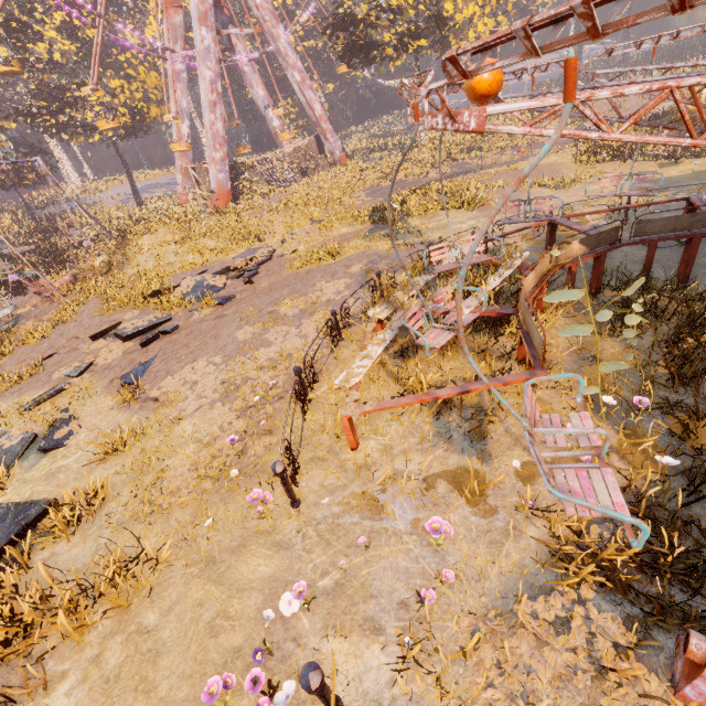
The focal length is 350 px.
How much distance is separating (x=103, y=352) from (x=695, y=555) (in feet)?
43.1

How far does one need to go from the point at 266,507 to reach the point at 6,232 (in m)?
51.3

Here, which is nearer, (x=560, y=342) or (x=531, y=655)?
(x=531, y=655)

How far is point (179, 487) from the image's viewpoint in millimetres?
5082

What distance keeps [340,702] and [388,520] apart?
1603mm

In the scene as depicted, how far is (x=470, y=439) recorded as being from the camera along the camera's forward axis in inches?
183

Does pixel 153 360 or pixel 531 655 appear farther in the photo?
pixel 153 360

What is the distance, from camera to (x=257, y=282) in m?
13.3

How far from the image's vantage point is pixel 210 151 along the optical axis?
29016mm

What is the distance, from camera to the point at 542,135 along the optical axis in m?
2.79

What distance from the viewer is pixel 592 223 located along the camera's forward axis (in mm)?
10961

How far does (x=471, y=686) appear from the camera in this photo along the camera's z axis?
2.77 metres

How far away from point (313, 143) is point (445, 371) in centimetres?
3882

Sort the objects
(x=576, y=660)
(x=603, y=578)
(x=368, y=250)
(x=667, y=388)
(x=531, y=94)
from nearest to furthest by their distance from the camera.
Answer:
(x=576, y=660), (x=603, y=578), (x=667, y=388), (x=531, y=94), (x=368, y=250)

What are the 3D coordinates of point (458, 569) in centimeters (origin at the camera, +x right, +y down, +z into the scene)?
(101, 207, 337)

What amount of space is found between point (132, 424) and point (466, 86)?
26.5 feet

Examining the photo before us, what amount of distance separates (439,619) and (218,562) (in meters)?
2.52

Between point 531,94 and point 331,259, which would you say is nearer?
point 531,94

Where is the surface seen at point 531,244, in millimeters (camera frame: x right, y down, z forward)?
(5354, -3266, 10609)

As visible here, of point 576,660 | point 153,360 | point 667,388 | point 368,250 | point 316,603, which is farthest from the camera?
point 368,250

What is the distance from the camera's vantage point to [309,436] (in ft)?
17.9

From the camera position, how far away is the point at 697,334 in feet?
16.9

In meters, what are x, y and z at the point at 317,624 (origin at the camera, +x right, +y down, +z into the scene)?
(-0.34, 2.57, 3.34)
